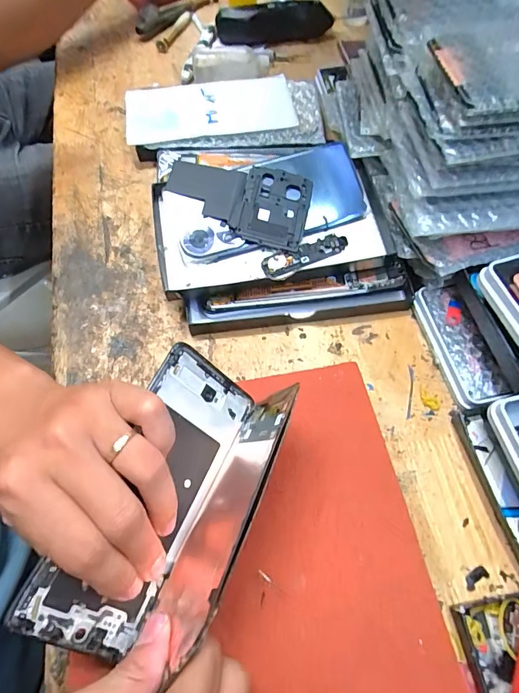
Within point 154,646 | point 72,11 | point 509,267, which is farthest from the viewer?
point 72,11

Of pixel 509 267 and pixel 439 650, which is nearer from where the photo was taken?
pixel 439 650

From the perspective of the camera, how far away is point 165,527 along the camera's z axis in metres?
0.22

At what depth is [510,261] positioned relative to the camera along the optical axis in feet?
0.82

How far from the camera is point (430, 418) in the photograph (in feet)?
0.93

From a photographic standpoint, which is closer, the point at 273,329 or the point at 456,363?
the point at 456,363

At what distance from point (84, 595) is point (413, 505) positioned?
19.1 centimetres

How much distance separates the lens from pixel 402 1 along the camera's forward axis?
266 mm

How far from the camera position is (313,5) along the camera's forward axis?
0.46 metres

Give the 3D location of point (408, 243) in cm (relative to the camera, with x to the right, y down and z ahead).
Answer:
(11.0, -7.6, 30.4)

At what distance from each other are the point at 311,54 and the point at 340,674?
1.866 ft

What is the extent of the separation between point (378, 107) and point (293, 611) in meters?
0.35

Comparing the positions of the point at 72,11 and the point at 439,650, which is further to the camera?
the point at 72,11

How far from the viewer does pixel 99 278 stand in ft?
1.12

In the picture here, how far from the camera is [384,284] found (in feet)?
1.02

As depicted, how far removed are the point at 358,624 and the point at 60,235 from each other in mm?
365

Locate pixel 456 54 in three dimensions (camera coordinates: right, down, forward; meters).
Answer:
(0.110, -0.162, 0.228)

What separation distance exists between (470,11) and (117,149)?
1.045 feet

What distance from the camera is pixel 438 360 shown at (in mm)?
297

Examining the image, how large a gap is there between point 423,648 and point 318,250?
260 mm

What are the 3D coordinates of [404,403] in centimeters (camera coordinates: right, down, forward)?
(10.2, 4.0, 28.7)

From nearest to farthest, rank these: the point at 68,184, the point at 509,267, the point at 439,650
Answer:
the point at 439,650, the point at 509,267, the point at 68,184

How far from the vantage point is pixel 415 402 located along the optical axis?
0.29 metres
